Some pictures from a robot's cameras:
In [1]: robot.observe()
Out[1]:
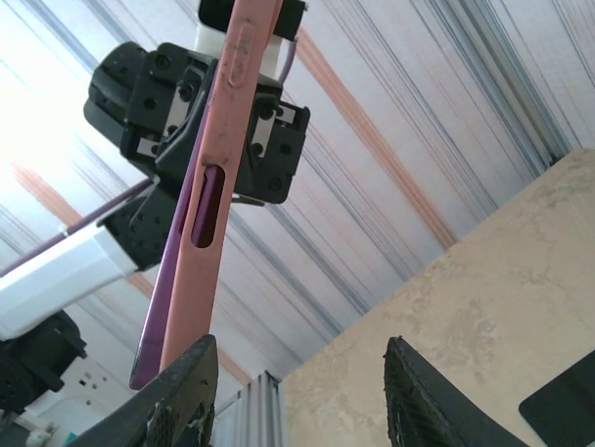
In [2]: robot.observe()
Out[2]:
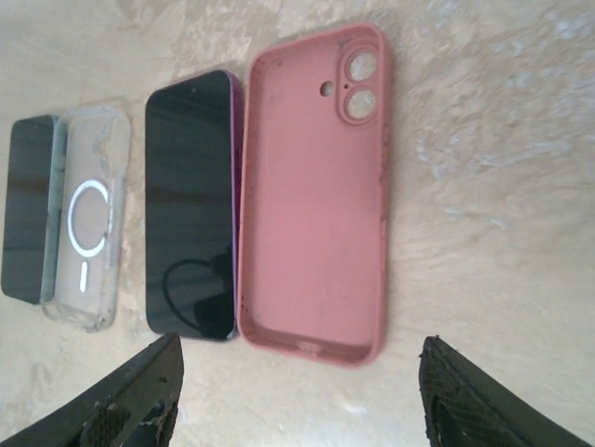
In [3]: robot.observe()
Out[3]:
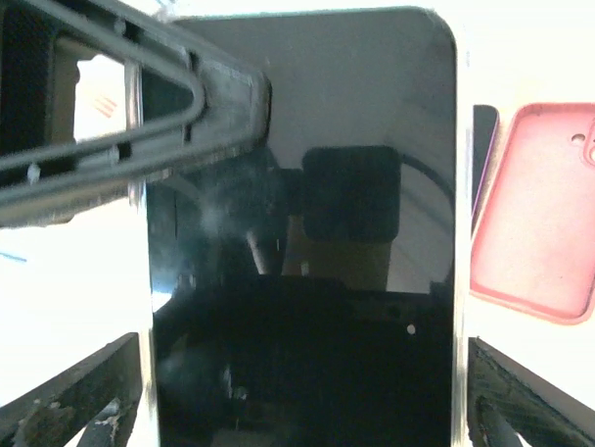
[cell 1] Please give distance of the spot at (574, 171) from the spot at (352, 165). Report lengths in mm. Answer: 377
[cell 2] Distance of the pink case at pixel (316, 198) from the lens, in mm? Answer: 186
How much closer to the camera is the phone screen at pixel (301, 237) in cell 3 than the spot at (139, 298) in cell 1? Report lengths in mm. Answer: 681
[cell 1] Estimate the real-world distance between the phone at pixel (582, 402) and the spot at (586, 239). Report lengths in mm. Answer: 248
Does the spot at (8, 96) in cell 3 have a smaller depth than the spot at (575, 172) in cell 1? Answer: Yep
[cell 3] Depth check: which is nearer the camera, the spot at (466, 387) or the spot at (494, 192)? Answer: spot at (466, 387)
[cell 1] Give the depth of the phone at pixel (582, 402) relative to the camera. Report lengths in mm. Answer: 368
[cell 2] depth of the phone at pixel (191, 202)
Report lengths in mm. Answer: 218
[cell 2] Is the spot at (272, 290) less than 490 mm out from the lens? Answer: Yep
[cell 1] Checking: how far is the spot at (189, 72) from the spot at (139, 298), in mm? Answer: 656
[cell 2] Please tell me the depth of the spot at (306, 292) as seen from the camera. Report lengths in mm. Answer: 185
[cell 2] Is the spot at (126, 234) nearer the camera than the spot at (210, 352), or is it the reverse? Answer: spot at (210, 352)
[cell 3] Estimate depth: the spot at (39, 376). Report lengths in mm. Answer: 462
